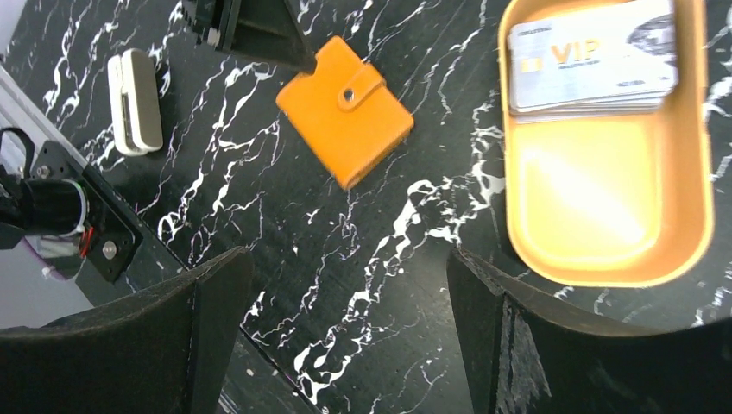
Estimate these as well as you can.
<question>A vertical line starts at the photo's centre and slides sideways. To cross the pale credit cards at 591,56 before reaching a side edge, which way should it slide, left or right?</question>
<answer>right</answer>
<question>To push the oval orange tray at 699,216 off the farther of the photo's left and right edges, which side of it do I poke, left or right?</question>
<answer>right</answer>
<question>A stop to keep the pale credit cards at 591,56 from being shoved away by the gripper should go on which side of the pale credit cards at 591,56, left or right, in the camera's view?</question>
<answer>right</answer>
